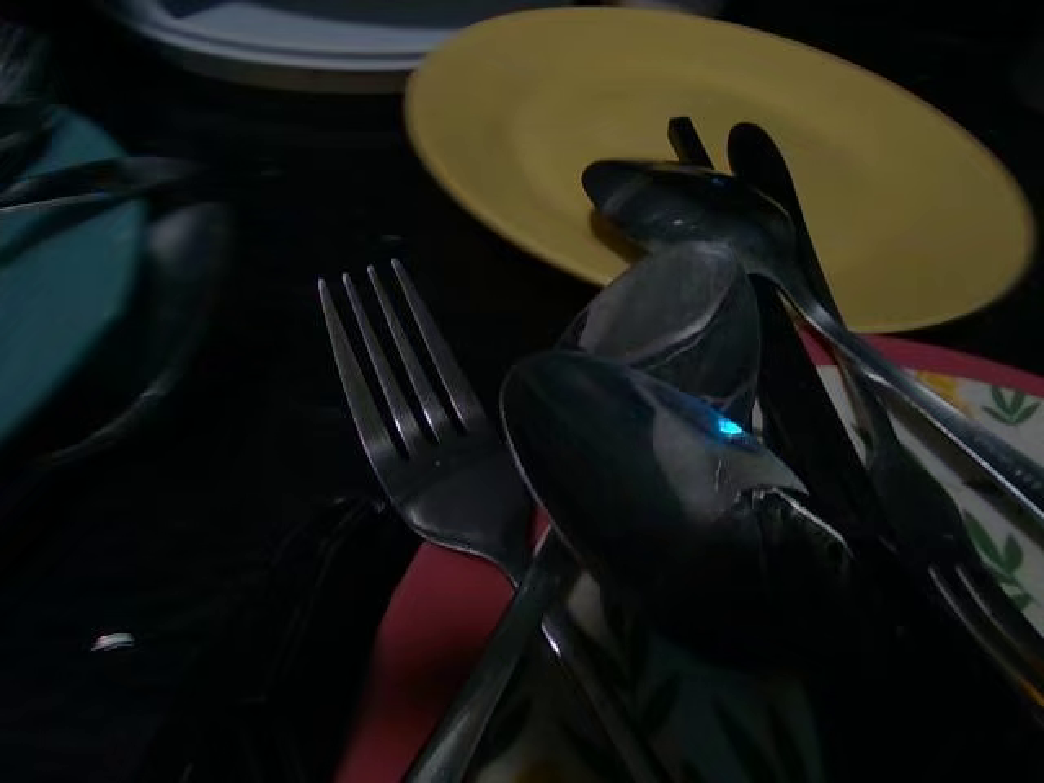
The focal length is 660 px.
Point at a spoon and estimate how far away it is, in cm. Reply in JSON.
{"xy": [726, 522], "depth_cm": 8.5}
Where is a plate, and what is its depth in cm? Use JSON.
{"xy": [530, 97], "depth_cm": 25.4}
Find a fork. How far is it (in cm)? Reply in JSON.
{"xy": [444, 468], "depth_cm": 12.5}
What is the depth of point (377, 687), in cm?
9.3
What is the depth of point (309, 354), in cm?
16.7
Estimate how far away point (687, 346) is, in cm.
12.0
